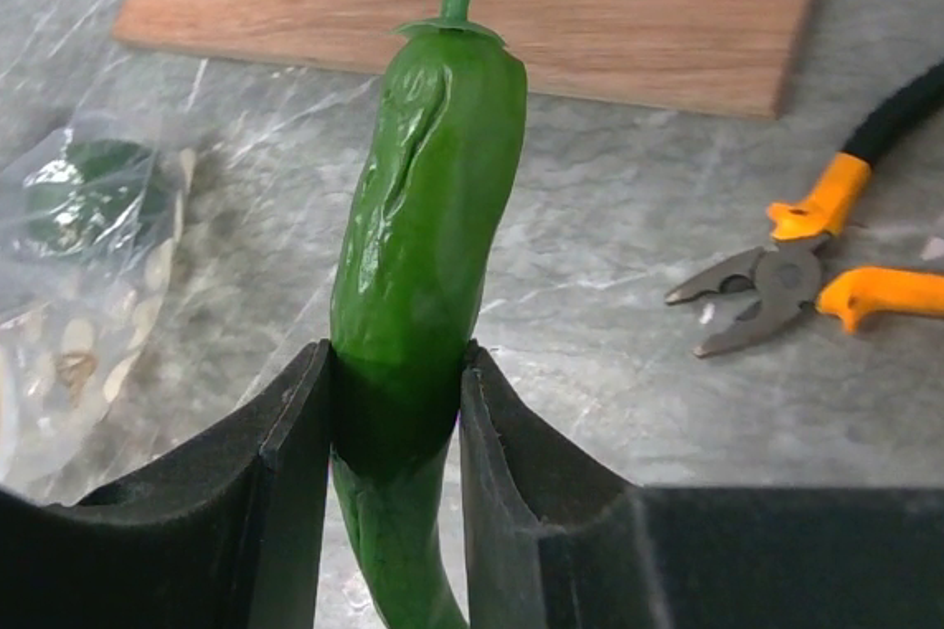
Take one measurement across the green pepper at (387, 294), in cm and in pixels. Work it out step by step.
Physical span ≈ 2.7 cm
Endpoints: (334, 289), (478, 304)
Span in pixels = √((478 − 334)² + (304 − 289)²) = 145 px
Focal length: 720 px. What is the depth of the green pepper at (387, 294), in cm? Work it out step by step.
Depth = focal length × physical span / span in pixels = 720 × 2.7 / 145 = 13.4 cm
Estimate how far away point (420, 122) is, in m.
0.123
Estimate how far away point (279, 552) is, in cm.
8.3
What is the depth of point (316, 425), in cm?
11.3
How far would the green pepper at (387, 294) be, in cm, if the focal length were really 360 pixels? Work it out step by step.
Depth = focal length × physical span / span in pixels = 360 × 2.7 / 145 = 6.7 cm
